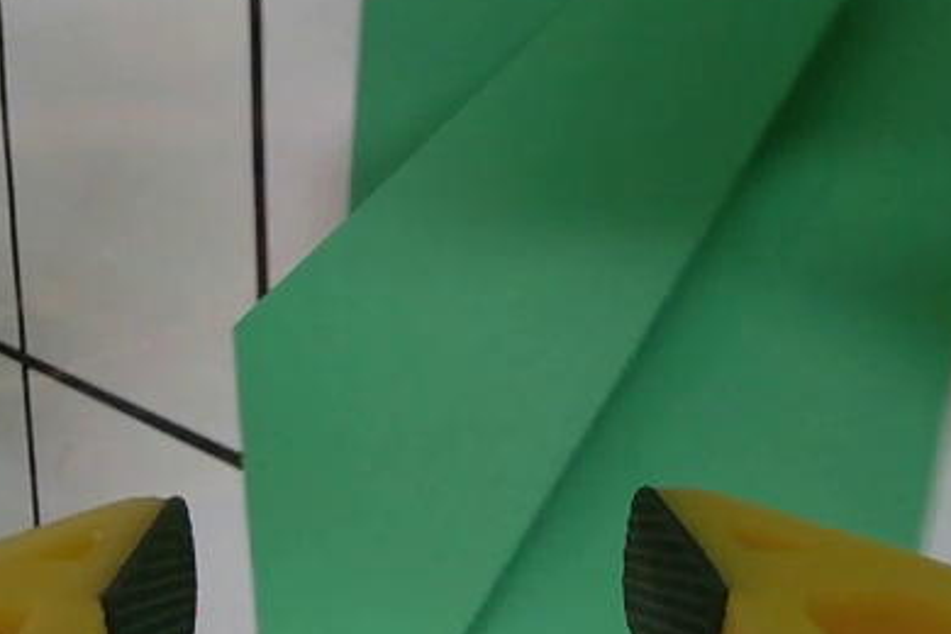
Q: How far off is the green paper located at (435, 359) from the hand's fingertips in metres?
A: Approx. 0.045 metres
